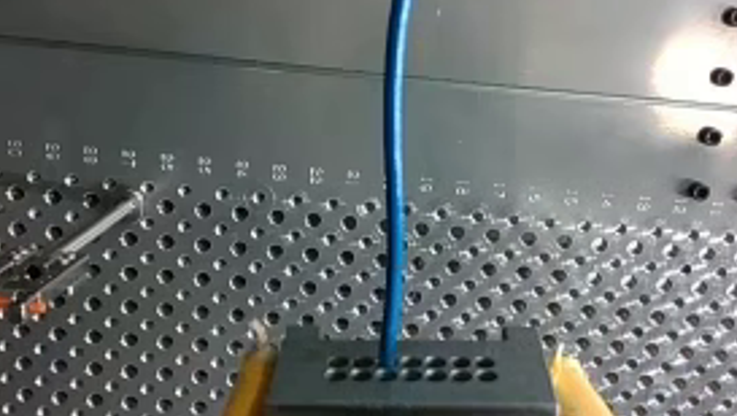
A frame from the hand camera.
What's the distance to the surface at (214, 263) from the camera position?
18.0 in

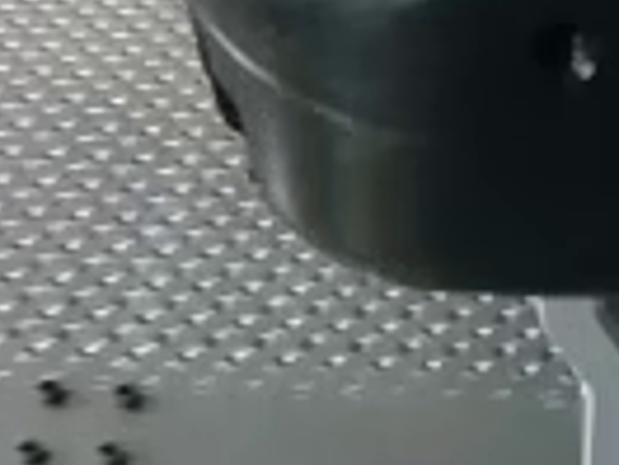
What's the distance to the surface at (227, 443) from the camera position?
22.1 in

